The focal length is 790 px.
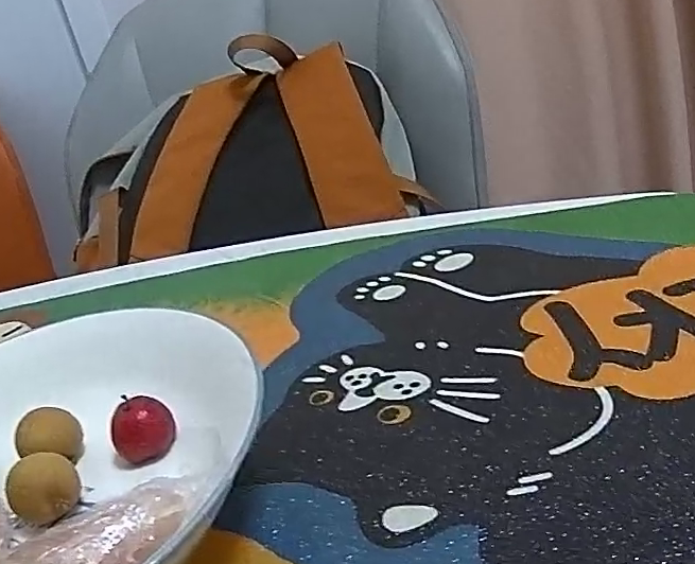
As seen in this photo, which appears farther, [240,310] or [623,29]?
[623,29]

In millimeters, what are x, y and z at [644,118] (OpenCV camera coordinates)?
(579, -335, 1461)

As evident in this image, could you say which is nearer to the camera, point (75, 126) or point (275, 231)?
point (275, 231)

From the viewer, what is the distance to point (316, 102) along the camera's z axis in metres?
0.725

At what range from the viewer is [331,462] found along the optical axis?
0.278 metres

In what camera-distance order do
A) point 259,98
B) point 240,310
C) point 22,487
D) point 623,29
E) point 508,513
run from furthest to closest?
point 623,29, point 259,98, point 240,310, point 22,487, point 508,513

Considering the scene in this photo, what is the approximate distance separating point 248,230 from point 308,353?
363mm

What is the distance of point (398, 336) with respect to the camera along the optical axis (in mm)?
345

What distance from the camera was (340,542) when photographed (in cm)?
24.0

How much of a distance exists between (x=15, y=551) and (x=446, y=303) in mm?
221

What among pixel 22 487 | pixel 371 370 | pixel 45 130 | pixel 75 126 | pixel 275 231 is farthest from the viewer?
pixel 45 130

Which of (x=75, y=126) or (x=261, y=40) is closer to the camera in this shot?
(x=261, y=40)

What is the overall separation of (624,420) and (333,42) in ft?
2.066

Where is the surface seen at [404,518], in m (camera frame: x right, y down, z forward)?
(0.019, 0.075, 0.243)

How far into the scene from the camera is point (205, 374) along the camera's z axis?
29.4 centimetres

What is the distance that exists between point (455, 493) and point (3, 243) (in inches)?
37.83

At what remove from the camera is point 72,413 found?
0.994 ft

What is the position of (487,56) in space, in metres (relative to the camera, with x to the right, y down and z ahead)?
(0.264, -0.430, 1.444)

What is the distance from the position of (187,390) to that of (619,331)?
0.571 feet

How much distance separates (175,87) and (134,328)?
1.961 feet

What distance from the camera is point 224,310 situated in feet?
1.354

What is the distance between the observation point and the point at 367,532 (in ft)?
0.791

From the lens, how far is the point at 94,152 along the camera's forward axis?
863 millimetres
